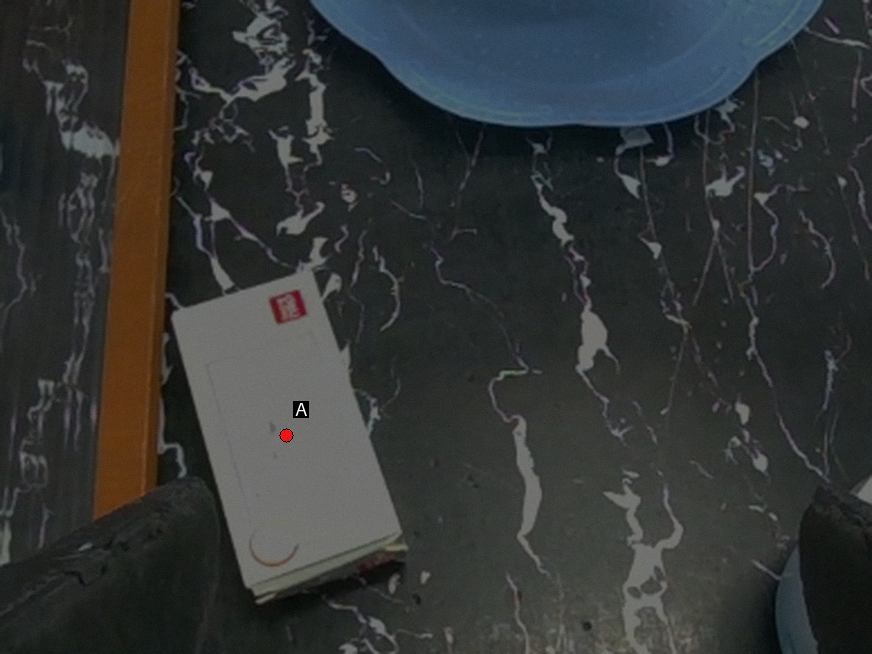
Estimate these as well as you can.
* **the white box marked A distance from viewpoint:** 34.4 centimetres
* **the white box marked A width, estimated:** 5.5 centimetres
